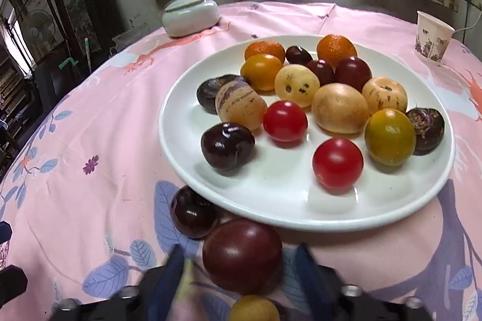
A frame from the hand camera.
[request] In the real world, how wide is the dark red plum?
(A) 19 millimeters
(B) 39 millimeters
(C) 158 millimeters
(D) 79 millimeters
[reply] B
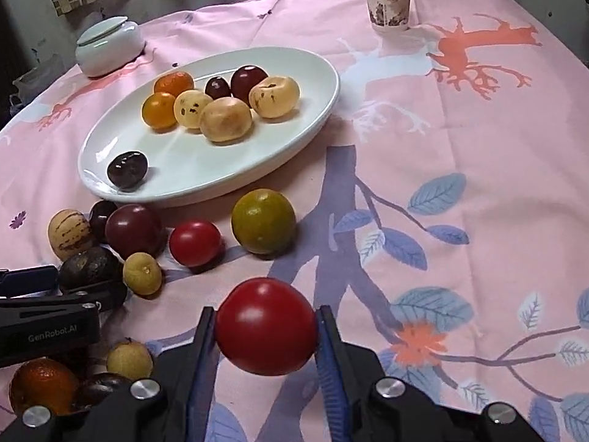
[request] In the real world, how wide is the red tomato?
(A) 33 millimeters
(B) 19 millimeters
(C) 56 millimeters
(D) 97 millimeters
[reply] A
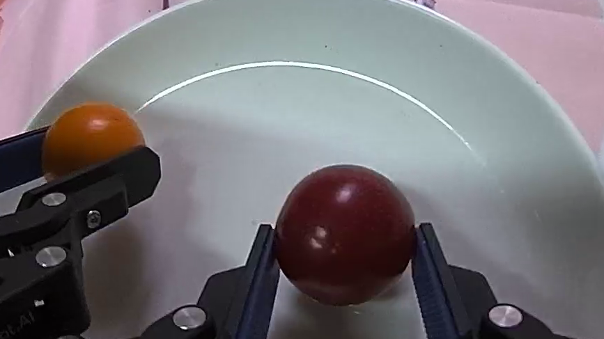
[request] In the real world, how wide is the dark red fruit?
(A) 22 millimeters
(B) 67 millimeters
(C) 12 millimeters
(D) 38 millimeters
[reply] D
